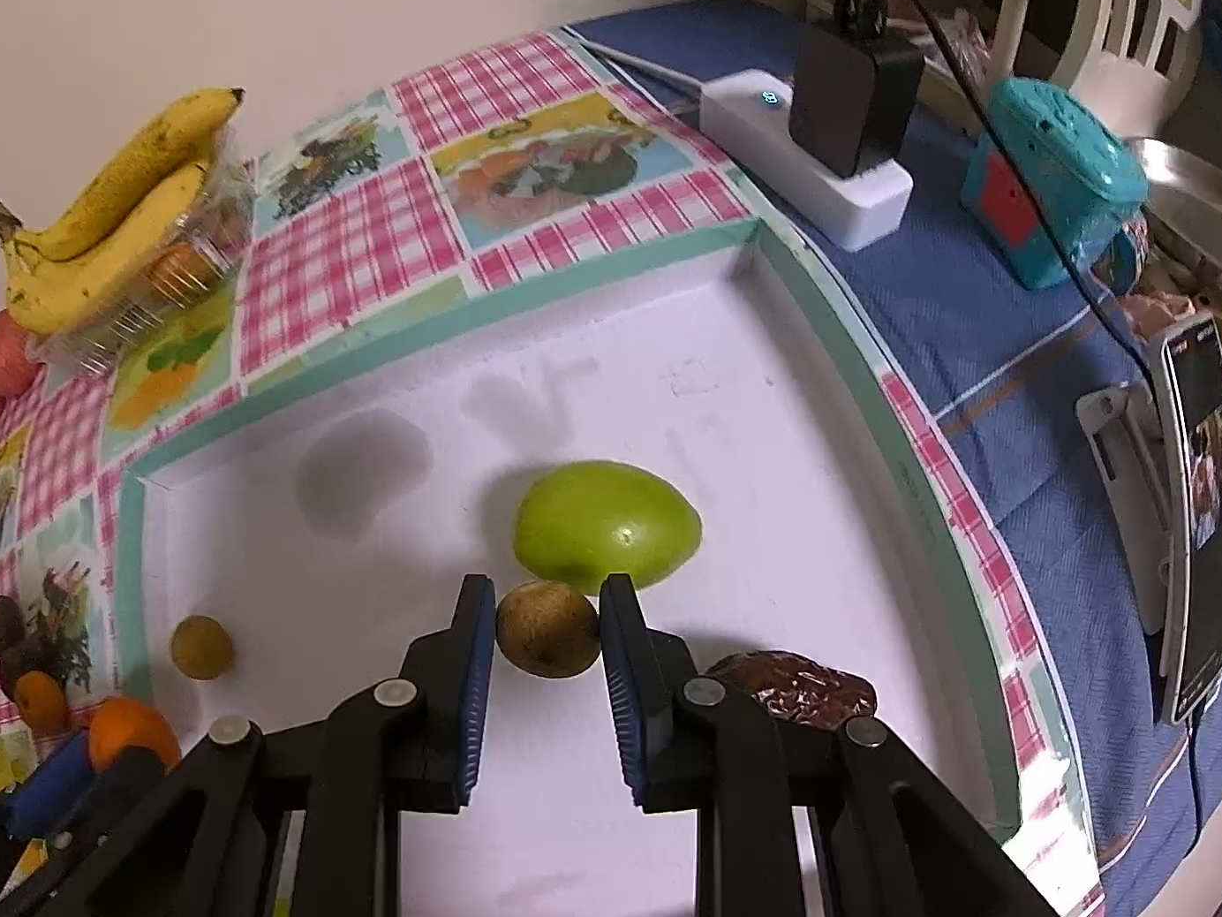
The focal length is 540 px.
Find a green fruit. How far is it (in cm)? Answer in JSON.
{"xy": [589, 520], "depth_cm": 14.0}
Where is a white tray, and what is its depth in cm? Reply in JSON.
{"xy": [329, 528], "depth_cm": 19.2}
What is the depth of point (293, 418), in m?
0.205
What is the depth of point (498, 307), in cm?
18.8
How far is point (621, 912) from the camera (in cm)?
12.3
